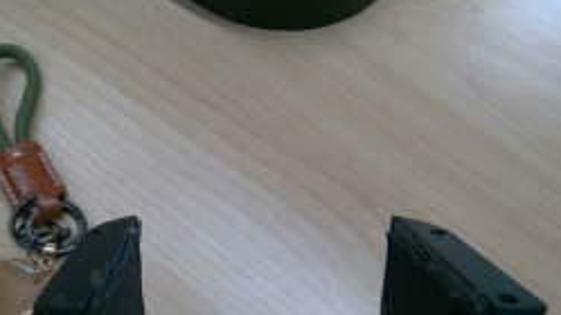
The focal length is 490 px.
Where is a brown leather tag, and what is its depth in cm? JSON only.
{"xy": [21, 167], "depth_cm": 22.7}
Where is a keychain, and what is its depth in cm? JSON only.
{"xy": [10, 280], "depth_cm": 21.7}
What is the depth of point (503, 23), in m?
0.281
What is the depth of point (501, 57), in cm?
27.2
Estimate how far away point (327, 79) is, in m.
0.264
